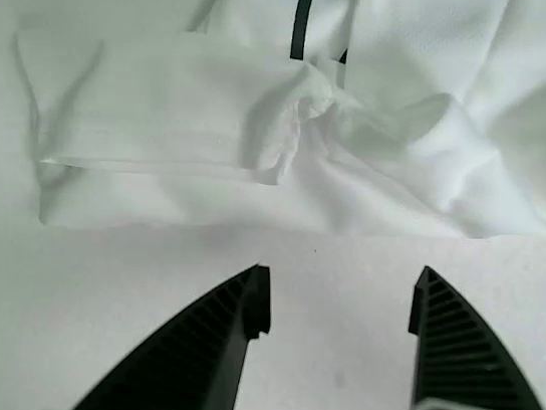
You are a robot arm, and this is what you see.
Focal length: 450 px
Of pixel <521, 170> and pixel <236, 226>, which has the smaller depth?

Pixel <521, 170>

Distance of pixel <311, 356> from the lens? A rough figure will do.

Approximately 0.22 m

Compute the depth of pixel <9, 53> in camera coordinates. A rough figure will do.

Approximately 0.19 m

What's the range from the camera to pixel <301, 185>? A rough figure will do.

Approximately 0.18 m

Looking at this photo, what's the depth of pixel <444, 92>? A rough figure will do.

Approximately 0.15 m

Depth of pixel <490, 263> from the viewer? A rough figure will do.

Approximately 0.20 m

